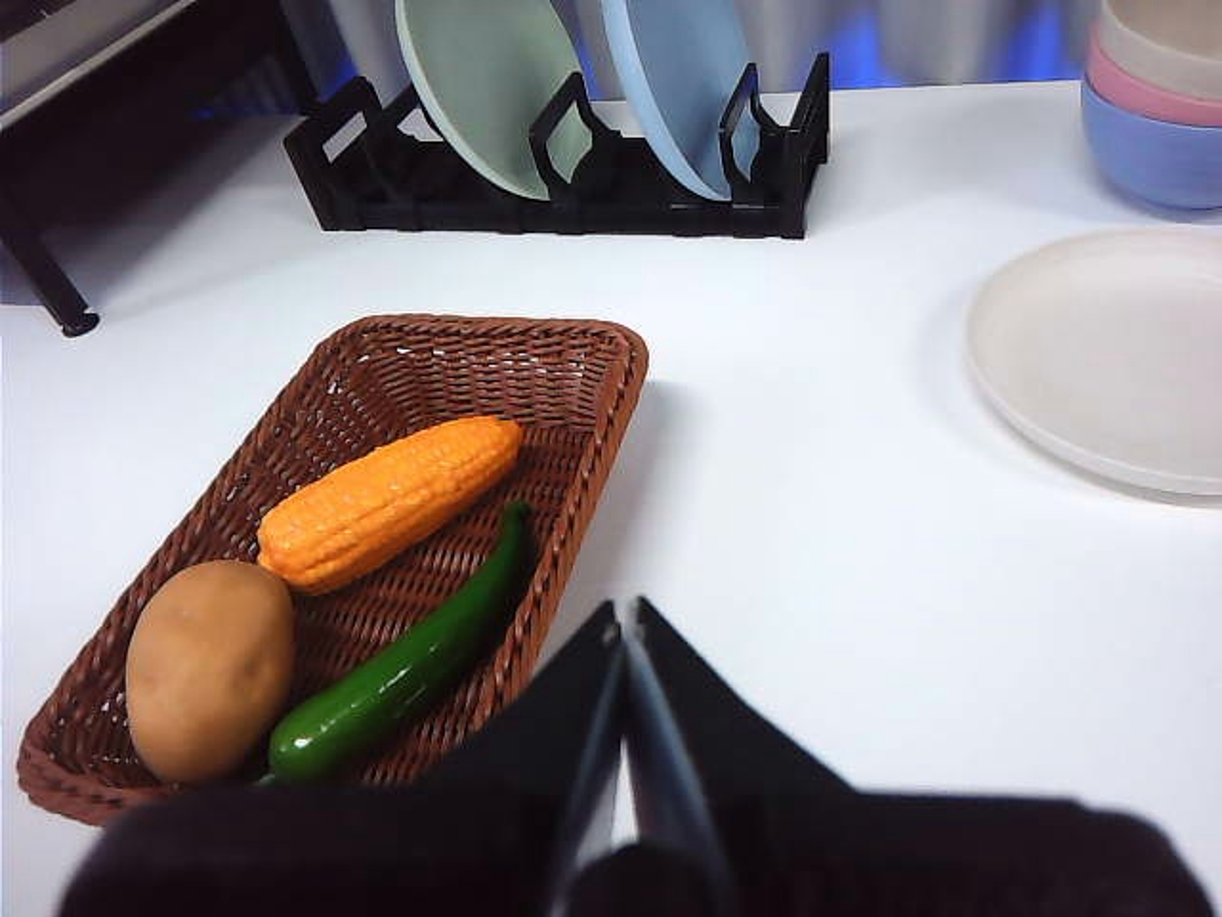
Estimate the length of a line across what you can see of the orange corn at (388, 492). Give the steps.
Actual size ≈ 5.0 cm
Endpoints: (367, 453), (417, 543)
Apparent size = sqrt((417 - 367)^2 + (543 - 453)^2) = 103 px
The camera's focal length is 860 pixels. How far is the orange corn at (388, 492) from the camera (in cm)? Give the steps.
Distance from the camera = focal length * actual size / apparent size = 860 * 5.0 / 103 = 41.7 cm
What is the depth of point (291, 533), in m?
0.389
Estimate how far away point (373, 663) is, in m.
0.348
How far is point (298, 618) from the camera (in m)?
0.408
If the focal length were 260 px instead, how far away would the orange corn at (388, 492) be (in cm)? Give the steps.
Distance from the camera = focal length * actual size / apparent size = 260 * 5.0 / 103 = 12.6 cm
